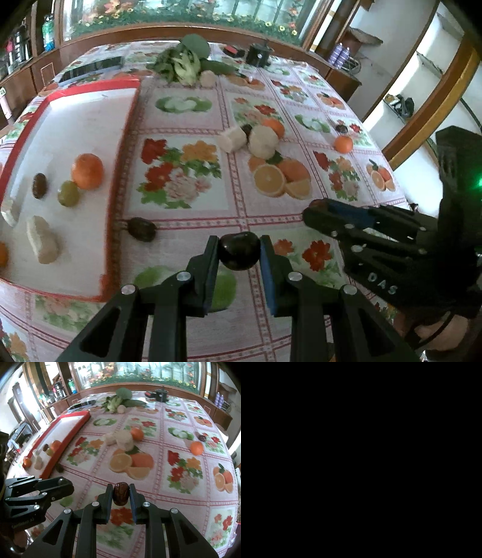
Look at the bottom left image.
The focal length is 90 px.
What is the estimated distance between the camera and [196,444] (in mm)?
153

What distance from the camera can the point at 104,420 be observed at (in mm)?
288

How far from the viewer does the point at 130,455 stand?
0.636 ft

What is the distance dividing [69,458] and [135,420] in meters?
0.223

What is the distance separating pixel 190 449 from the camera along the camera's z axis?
0.585 ft

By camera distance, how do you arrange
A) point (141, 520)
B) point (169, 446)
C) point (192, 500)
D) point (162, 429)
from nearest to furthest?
point (141, 520), point (192, 500), point (169, 446), point (162, 429)

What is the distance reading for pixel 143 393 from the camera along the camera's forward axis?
42.1 cm

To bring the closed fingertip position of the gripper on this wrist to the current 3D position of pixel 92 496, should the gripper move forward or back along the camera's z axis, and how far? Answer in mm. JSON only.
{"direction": "forward", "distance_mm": 26}

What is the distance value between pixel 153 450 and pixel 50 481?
0.687 ft

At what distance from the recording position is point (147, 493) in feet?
0.481

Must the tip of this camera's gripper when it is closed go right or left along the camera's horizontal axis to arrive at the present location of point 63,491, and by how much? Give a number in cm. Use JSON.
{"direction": "left", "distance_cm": 7.9}

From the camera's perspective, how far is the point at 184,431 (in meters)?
0.216

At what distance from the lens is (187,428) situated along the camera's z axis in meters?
0.221

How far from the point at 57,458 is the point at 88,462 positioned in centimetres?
9.8

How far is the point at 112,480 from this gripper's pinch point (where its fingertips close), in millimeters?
43

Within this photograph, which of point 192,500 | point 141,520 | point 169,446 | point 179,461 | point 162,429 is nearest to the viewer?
point 141,520

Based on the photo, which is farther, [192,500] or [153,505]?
[192,500]

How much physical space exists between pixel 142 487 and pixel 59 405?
1.768 meters

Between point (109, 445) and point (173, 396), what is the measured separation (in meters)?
0.525

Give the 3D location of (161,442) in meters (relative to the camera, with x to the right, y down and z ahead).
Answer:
(0.101, -0.047, 0.202)

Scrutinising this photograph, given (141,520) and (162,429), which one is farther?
(162,429)

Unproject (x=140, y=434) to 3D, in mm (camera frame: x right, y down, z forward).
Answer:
(46, -60, 191)

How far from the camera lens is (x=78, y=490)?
16.5 centimetres

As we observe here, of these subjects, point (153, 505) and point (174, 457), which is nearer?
point (153, 505)

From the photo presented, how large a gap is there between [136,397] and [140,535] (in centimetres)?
54.8

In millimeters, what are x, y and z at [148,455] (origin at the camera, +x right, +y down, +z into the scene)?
(60, -15, 188)

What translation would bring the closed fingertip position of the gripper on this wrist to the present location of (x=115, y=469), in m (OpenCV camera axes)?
(-0.009, -0.023, 0.051)
